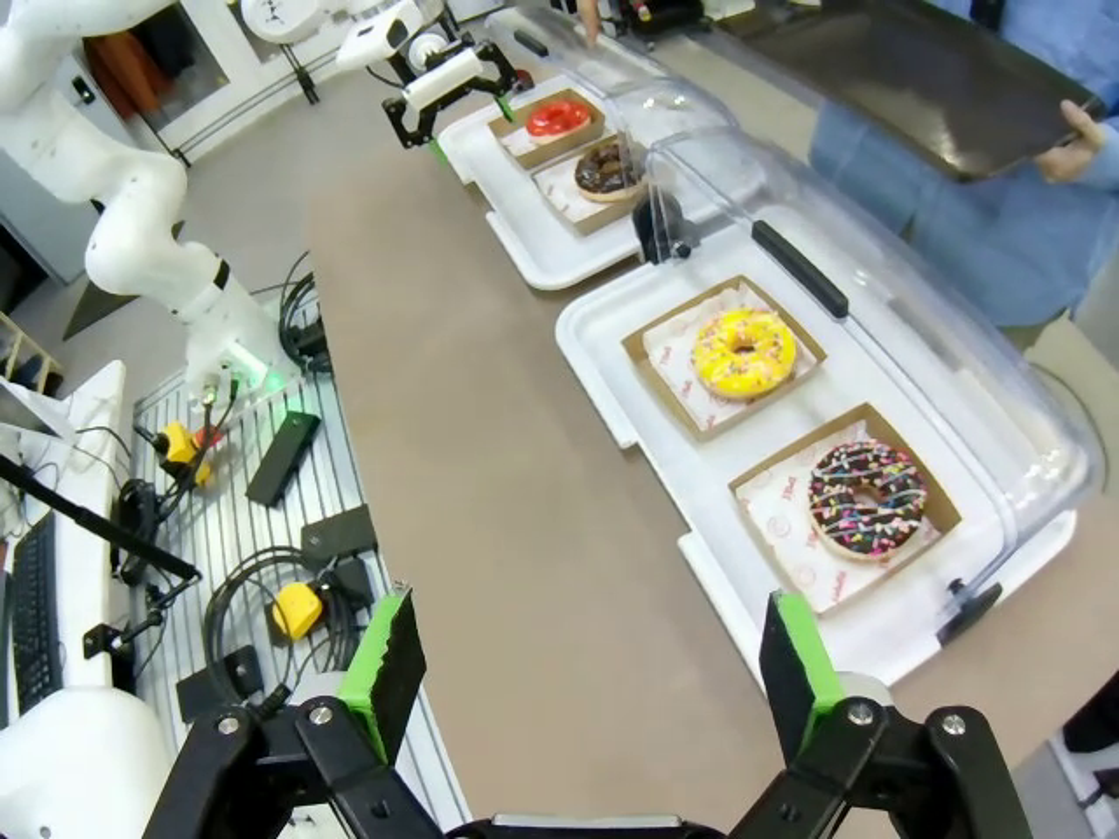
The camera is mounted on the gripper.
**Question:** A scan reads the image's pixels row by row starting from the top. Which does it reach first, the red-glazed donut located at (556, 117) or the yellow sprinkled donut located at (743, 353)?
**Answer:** the red-glazed donut

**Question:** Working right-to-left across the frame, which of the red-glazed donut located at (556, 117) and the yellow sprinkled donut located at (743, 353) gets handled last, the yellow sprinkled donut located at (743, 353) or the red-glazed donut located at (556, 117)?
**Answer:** the red-glazed donut

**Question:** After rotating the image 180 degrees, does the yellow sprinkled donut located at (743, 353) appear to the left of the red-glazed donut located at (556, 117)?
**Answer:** yes

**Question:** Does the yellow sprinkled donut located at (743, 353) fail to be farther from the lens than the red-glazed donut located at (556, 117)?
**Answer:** yes

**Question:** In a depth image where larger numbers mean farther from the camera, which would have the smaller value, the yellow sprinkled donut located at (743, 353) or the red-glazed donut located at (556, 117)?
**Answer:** the yellow sprinkled donut

